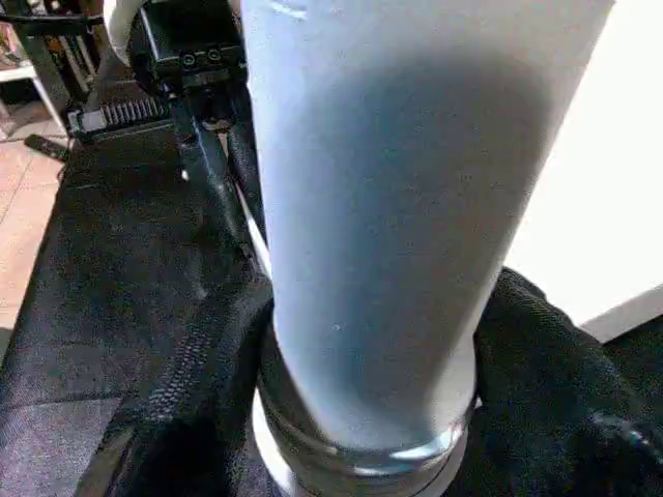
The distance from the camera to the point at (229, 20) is 7 inches.
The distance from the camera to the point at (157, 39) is 7 inches.
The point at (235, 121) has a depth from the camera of 8 inches.
